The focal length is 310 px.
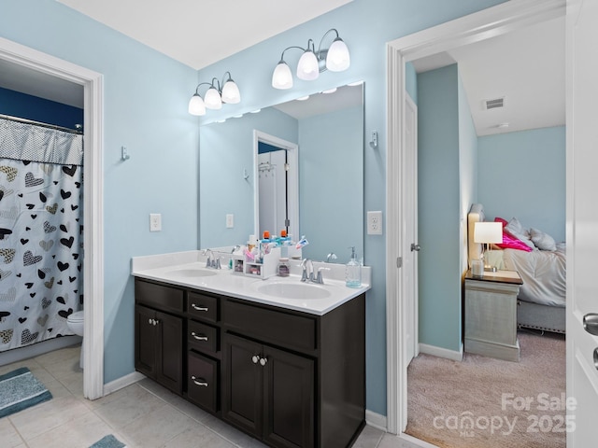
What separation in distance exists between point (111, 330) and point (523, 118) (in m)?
5.34

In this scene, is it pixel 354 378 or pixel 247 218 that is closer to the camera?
pixel 354 378

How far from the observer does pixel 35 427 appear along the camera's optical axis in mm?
1747

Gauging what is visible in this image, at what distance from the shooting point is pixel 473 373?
2.37 m

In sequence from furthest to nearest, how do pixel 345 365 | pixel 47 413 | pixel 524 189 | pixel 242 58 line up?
pixel 524 189 → pixel 242 58 → pixel 47 413 → pixel 345 365

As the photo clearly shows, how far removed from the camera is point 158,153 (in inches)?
92.9

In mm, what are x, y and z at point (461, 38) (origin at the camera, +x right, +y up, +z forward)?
(797, 912, 1520)

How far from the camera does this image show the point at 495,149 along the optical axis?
5078 millimetres

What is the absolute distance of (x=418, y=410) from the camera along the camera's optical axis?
1.92m

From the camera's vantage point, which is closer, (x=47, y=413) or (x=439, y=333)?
(x=47, y=413)

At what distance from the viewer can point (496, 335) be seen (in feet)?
8.63

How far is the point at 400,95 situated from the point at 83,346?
2.65m

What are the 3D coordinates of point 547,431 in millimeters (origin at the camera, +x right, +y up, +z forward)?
(1389, -1164, 1730)

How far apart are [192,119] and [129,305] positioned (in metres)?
1.56

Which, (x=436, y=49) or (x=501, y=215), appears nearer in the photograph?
(x=436, y=49)

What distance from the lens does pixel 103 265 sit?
205 centimetres

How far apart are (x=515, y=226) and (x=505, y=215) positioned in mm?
1172

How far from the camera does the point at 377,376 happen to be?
1750 millimetres

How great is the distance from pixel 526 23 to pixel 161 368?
2749 millimetres

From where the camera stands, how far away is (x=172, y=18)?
6.51 ft

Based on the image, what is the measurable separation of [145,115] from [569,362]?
271 cm

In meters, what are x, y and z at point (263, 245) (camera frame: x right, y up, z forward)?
(-0.23, -0.14, 2.01)

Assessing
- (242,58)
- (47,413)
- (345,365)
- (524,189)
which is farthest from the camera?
(524,189)
